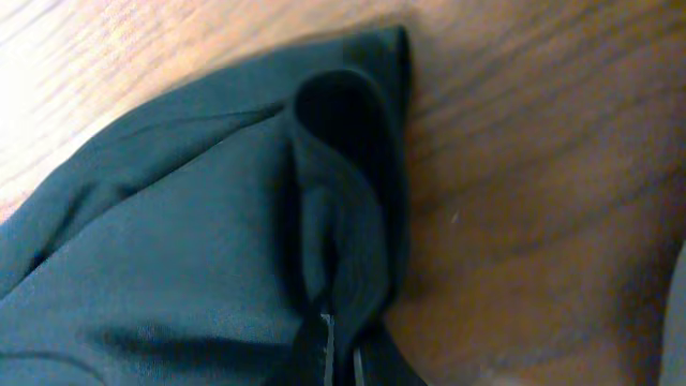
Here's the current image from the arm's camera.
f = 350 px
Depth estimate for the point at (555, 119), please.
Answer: 8.0 centimeters
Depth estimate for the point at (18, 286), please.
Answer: 15.7 centimeters
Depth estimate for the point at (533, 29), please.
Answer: 8.1 centimeters
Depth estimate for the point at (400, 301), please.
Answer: 9.4 centimeters
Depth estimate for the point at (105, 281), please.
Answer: 13.5 centimeters
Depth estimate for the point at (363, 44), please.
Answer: 9.6 centimeters
